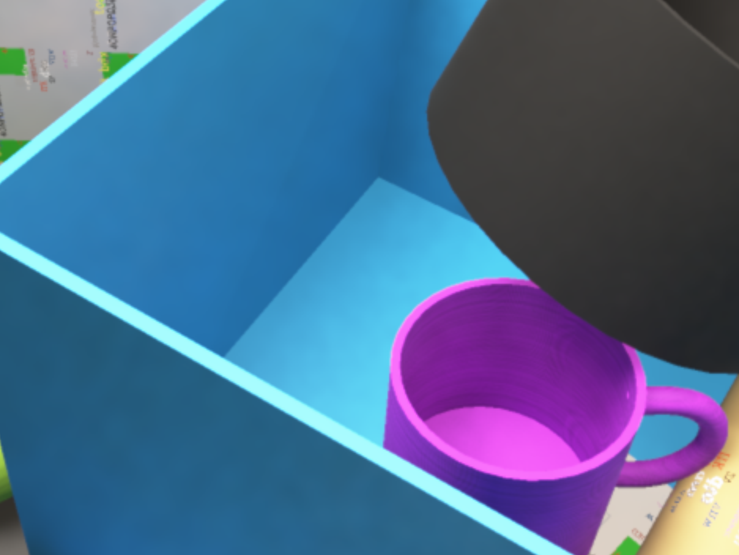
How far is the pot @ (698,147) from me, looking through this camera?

30.5 cm

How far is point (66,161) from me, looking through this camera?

32.5 cm

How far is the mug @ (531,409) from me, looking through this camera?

43.4 cm

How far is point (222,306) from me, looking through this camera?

50.1 cm

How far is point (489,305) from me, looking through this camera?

39.5 cm

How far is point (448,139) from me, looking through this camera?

36.8 cm

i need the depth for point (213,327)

50.2 cm

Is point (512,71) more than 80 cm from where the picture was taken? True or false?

false

